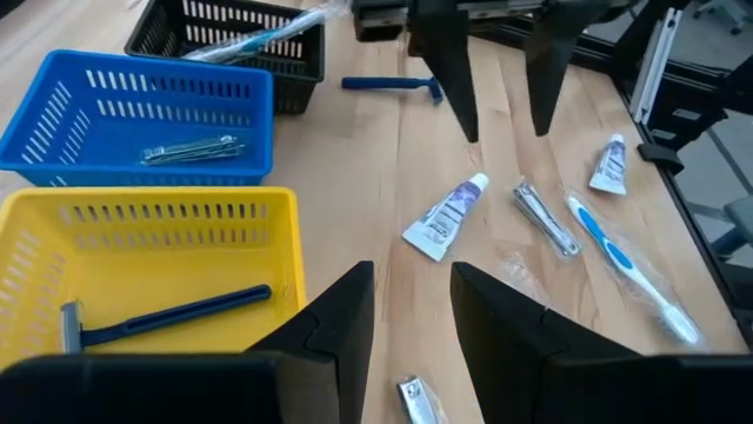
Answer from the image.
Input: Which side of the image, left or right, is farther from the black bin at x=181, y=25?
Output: right
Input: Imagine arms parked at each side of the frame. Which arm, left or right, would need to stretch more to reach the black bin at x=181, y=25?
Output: right
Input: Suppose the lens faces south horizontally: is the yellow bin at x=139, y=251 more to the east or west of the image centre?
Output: east
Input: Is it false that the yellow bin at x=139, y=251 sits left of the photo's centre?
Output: no
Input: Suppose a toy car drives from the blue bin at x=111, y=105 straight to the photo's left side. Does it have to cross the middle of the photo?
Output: no
